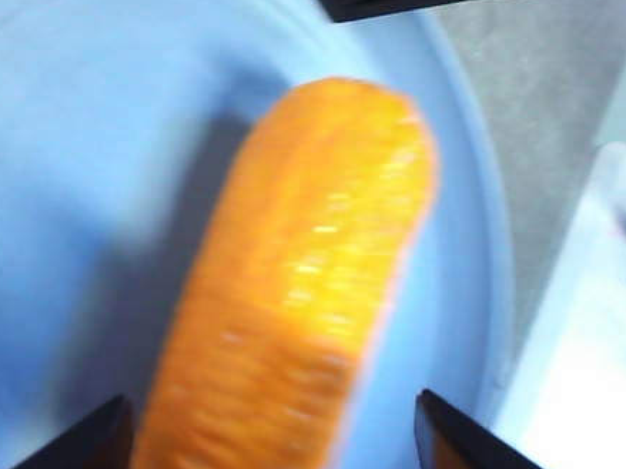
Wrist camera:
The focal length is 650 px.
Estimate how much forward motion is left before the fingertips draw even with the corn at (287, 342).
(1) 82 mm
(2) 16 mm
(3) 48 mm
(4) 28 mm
3
